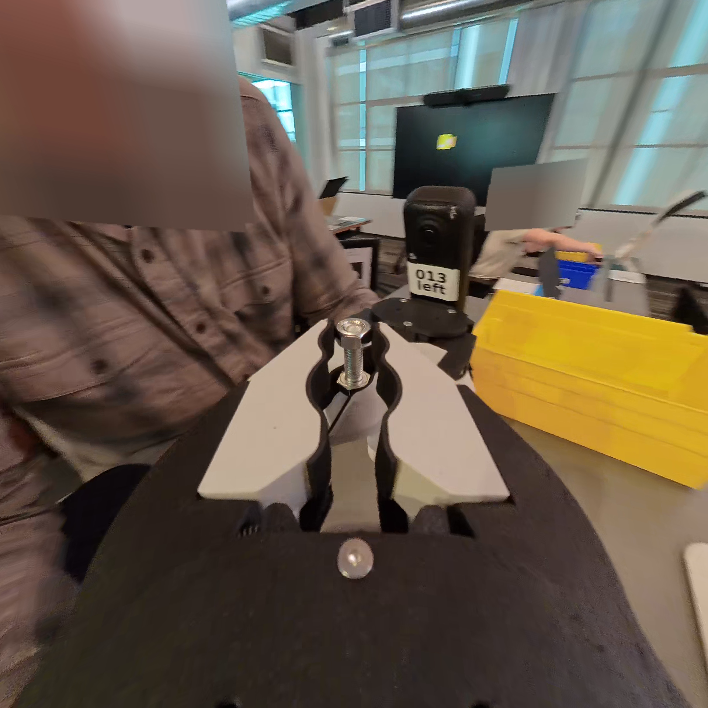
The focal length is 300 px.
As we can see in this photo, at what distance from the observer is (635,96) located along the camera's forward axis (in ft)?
11.013

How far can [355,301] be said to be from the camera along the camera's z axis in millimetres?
478

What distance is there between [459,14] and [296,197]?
15.808 feet

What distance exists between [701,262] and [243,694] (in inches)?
221.89

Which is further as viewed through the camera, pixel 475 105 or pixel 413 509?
pixel 475 105

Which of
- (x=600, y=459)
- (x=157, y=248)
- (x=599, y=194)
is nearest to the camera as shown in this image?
(x=157, y=248)

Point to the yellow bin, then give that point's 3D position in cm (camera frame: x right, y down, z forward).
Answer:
(582, 383), at (24.5, 3.1, 31.9)

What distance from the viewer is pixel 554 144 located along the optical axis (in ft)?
12.798

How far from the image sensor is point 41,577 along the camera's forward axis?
0.210 metres

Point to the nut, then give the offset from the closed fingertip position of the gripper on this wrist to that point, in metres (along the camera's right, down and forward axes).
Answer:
[352,380], offset (-0.001, 0.028, -0.001)

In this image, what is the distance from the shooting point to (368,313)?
0.762ft

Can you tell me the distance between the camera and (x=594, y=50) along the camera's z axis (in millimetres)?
3352

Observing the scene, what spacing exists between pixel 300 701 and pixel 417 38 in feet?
19.891

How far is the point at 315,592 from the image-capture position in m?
0.046

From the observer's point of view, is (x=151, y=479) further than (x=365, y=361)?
No

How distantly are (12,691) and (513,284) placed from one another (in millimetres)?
2246

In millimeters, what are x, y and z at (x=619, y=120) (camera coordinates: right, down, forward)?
(3128, -2754, 3497)

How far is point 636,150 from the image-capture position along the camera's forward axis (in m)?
3.543

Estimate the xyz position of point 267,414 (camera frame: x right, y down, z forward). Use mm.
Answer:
(-24, 17, 83)
